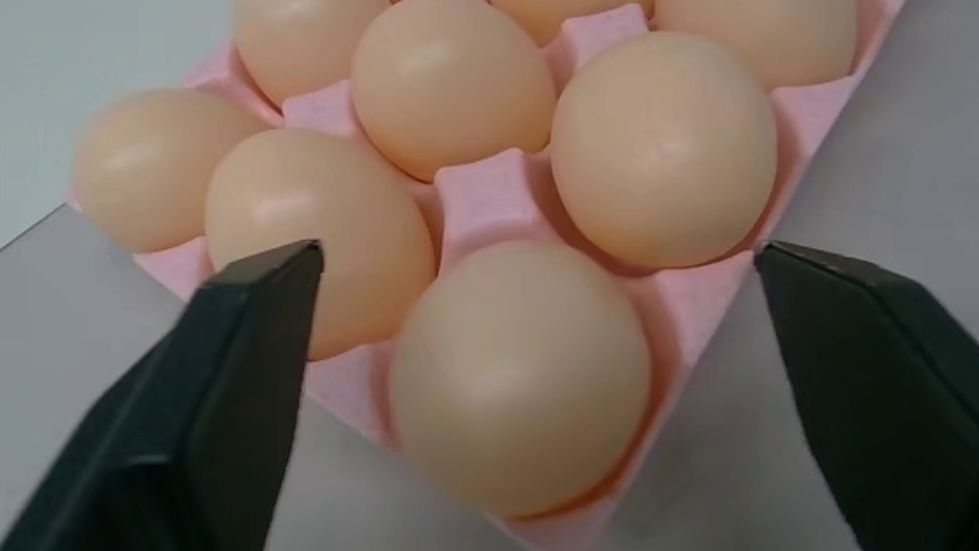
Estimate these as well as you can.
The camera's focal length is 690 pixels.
Determine whether the corner egg at (518, 375) is narrower than 2.1 centimetres. (Y/N)

N

If I'm looking through this camera, how far away is the corner egg at (518, 375) in cm? Round it. Spell it out.

nine centimetres

